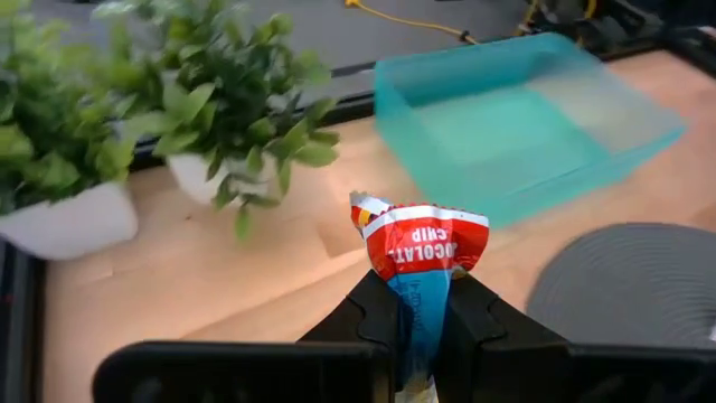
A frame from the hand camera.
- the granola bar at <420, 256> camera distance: 3.0 inches
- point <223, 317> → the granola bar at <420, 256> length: 8.5 inches
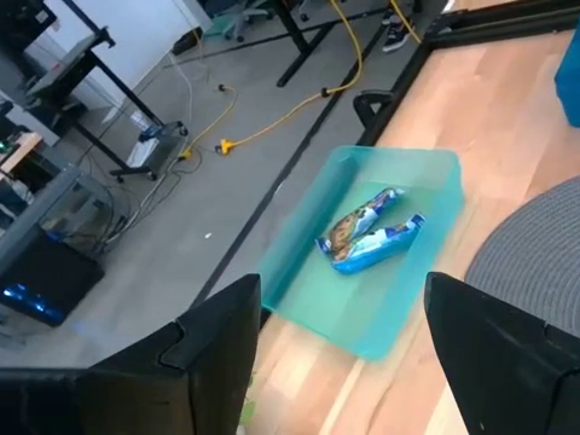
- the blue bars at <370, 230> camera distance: 20.7 inches
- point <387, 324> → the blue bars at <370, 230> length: 6.3 inches
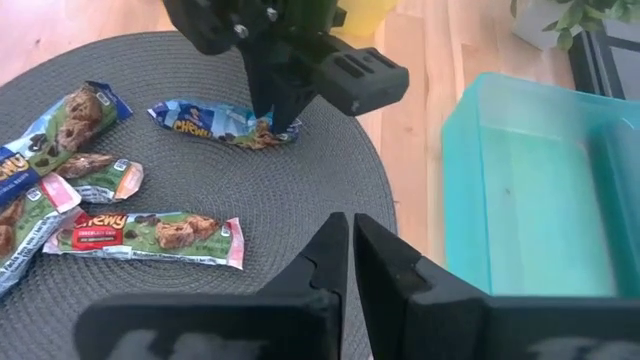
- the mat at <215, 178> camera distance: 10.8 inches
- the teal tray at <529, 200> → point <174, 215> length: 13.0 inches
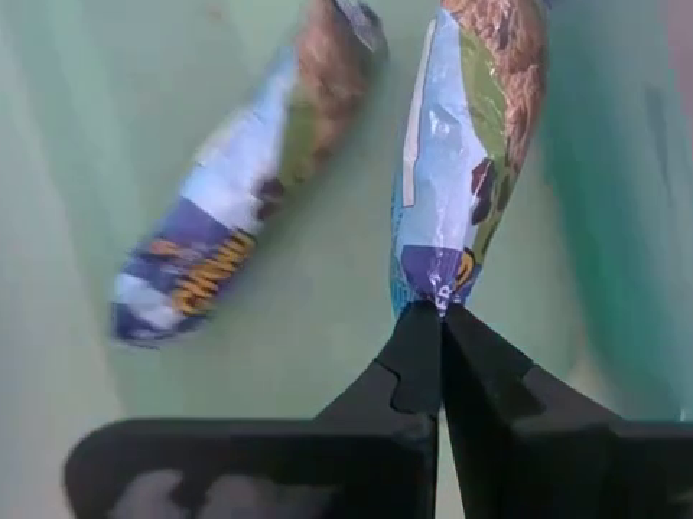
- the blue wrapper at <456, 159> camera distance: 4.1 inches
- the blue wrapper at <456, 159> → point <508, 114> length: 0.7 inches
